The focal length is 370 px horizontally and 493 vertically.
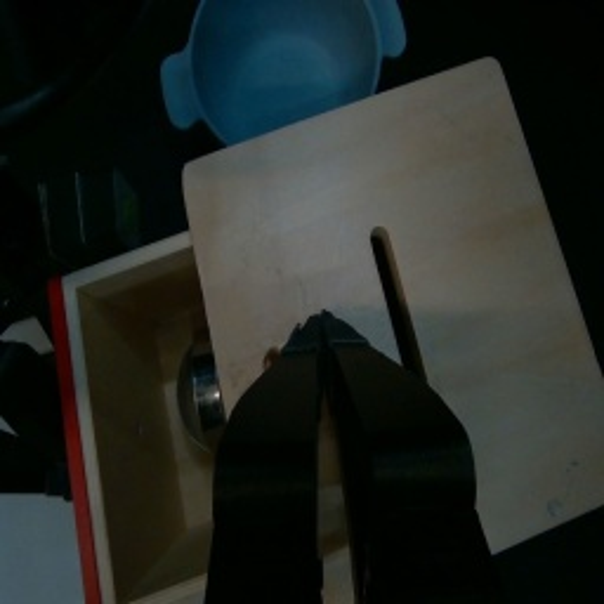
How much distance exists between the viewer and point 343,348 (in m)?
0.117

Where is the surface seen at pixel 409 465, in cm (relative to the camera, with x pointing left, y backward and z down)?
(-2.1, -7.0, 2.3)

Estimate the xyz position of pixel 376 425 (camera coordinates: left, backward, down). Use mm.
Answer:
(-16, -78, 19)

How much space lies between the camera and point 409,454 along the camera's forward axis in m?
0.071

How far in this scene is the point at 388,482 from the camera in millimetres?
70

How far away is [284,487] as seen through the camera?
7.0cm

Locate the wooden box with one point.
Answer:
[402, 213]

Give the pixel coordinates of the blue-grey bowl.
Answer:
(281, 67)

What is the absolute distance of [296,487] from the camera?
0.230 feet

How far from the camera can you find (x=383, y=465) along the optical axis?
0.233 ft

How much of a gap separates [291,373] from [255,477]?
3.3 centimetres

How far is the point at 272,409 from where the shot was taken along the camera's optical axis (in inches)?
3.35

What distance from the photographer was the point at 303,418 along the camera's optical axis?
0.267 feet

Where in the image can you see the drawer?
(130, 501)

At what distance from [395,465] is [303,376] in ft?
0.115
